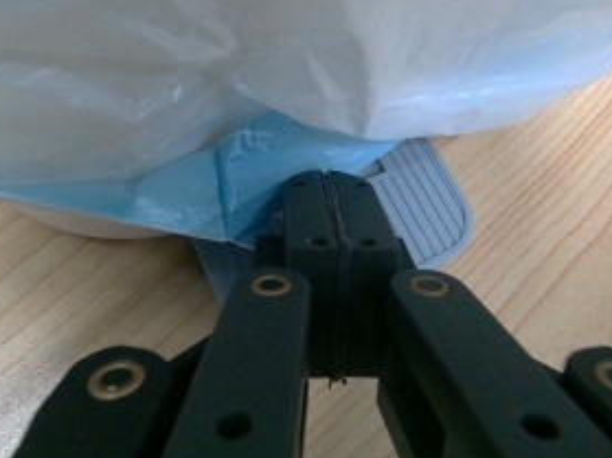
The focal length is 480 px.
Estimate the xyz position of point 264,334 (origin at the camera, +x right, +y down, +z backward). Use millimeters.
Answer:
(-6, 14, -64)

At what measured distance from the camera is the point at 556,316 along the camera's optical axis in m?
0.123

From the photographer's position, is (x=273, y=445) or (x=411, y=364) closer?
(x=273, y=445)

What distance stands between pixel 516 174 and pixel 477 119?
0.188 ft

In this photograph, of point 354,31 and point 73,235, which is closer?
point 354,31

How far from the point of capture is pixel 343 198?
0.092 metres

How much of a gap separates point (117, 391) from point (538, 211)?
0.123 m

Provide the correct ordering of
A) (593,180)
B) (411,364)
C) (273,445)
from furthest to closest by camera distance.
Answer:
(593,180) > (411,364) > (273,445)

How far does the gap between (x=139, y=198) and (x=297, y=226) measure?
27 mm

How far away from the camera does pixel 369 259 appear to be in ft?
0.261

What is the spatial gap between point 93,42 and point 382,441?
0.095 metres

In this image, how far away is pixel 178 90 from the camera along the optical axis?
0.068 m

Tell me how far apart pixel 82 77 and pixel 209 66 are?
0.016m

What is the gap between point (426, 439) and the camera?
0.070 meters

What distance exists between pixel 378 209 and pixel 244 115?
1.21 inches

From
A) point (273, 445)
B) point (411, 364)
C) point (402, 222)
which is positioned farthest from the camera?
point (402, 222)

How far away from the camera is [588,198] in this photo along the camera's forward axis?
0.468 ft

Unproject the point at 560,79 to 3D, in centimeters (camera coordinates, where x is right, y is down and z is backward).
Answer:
(4.9, -2.9, -9.3)

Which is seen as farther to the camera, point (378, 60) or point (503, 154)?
point (503, 154)

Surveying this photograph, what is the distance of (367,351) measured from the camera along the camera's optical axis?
84 millimetres

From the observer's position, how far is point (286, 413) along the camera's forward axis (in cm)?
5.2

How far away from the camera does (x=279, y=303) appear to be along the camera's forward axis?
2.76 inches

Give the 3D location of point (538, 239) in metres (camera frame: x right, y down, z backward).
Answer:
(0.065, 0.003, -0.134)
